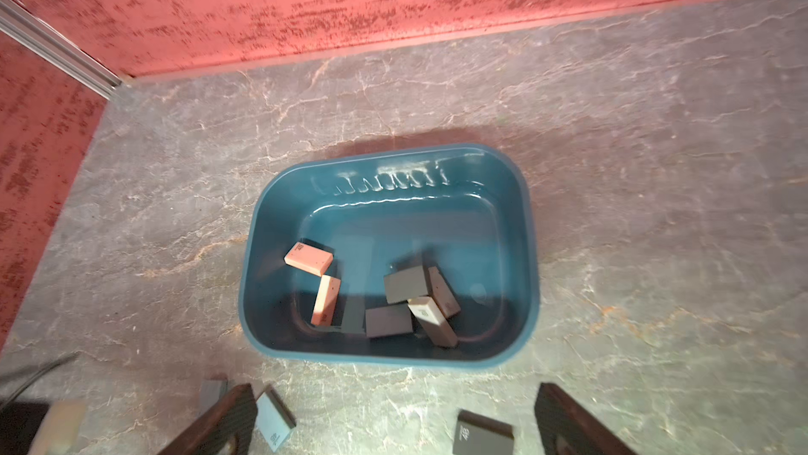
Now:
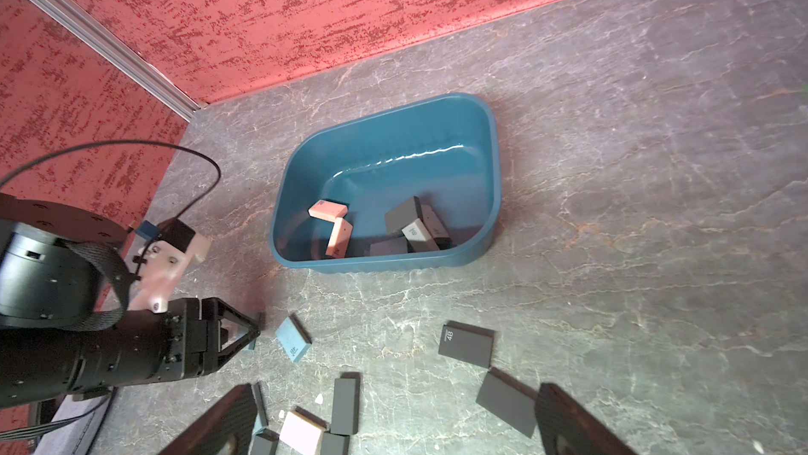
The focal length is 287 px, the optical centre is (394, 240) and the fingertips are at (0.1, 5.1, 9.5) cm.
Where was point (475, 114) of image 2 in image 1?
[499, 172]
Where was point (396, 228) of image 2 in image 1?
[399, 299]
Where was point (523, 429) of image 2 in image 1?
out of view
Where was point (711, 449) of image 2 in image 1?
out of view
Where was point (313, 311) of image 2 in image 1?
[295, 384]
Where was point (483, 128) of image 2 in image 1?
[509, 192]
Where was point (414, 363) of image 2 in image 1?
out of view
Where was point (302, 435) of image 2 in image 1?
out of view
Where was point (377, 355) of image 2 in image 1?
[378, 446]
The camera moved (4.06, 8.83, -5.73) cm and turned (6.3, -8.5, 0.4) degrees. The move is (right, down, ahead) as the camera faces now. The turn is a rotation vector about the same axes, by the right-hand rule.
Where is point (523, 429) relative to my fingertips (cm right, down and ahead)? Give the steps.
Match in image 1: out of view, so can't triangulate
Depth ≈ 21.7 cm
Right of the camera ≈ 9.8 cm
Down from the camera ≈ 13.3 cm
From the fingertips = (right, down, depth) − fingertips = (9.8, 13.3, 21.7) − (0.1, 5.1, 9.5) = (9.7, 8.2, 12.2) cm
Would closing now pinch that exact spot? no
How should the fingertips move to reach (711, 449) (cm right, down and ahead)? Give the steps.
Match in image 1: out of view, so can't triangulate
Depth ≈ 18.3 cm
Right of the camera ≈ 20.3 cm
Down from the camera ≈ 12.5 cm
From the fingertips = (right, down, depth) − fingertips = (20.3, 12.5, 18.3) − (0.1, 5.1, 9.5) = (20.2, 7.4, 8.8) cm
Would closing now pinch that exact spot? no
